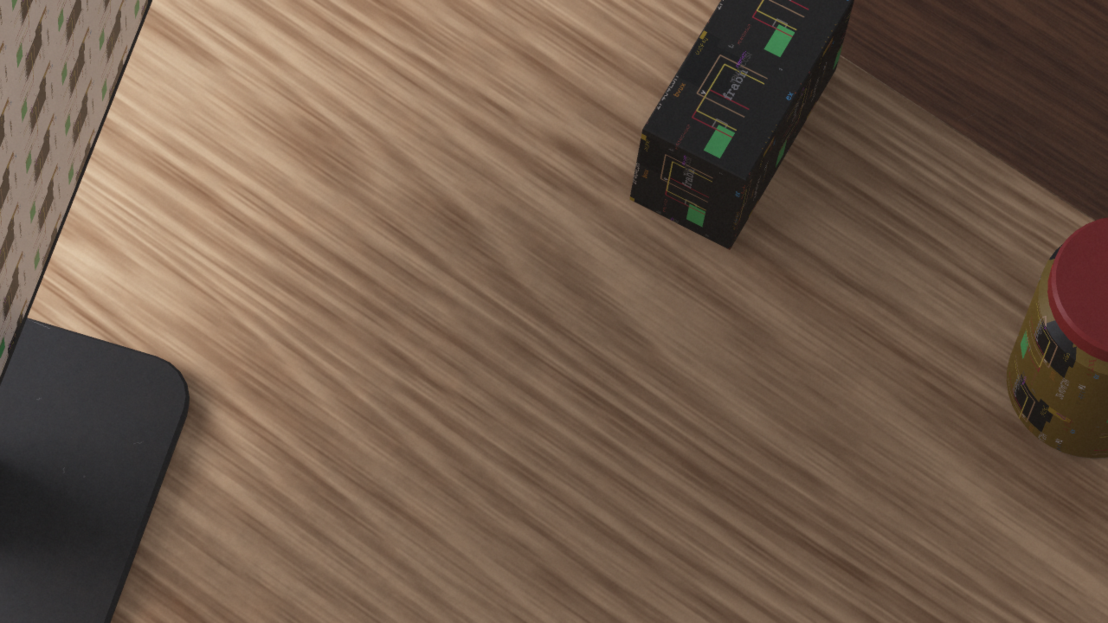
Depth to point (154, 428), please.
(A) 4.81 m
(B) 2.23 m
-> (B)
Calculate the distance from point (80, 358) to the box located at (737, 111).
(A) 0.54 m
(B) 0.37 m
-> (B)
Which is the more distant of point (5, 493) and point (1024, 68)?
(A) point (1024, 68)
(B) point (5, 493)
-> (A)
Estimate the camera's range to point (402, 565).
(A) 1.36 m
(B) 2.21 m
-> (B)
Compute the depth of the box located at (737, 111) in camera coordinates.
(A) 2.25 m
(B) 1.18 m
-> (A)
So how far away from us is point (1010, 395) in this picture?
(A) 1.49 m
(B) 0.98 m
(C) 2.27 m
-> (C)
